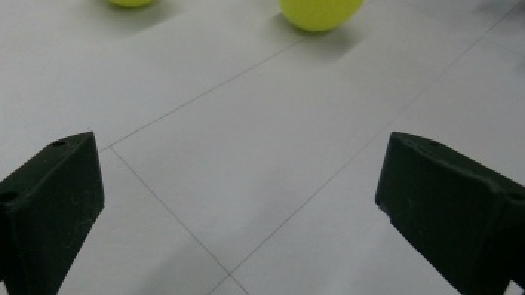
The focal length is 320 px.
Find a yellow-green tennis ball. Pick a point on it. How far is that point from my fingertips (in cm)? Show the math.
Where the fingertips would meet: pixel (233, 162), depth ≈ 10.8 cm
Yellow-green tennis ball: pixel (316, 15), depth ≈ 22.6 cm
Forward = object depth - fingertip depth = 22.6 - 10.8 = 11.8 cm
Right of the fingertips ≈ 6.4 cm
Down from the fingertips ≈ -10.9 cm
Distance = sqrt(forward^2 + right^2 + down^2) = sqrt(11.8^2 + 6.4^2 + (-10.9)^2) = 17.3 cm
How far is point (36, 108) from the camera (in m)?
0.185
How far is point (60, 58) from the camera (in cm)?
21.4
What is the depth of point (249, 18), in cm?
26.2
